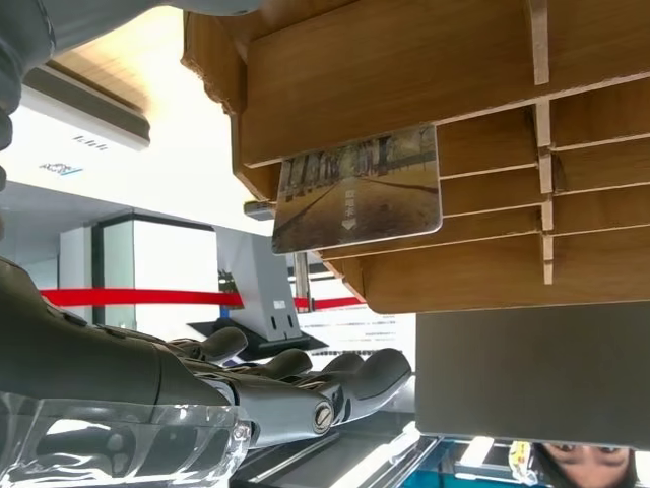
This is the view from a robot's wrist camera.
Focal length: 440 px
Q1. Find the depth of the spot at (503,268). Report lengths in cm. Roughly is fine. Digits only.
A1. 24

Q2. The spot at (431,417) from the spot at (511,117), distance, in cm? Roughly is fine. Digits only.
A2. 24

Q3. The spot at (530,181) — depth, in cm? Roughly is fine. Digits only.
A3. 17

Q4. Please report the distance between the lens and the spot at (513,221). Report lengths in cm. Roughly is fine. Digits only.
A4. 19

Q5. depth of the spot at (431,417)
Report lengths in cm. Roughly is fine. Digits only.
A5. 32

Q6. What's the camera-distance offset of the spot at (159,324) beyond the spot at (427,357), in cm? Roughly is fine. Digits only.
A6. 309

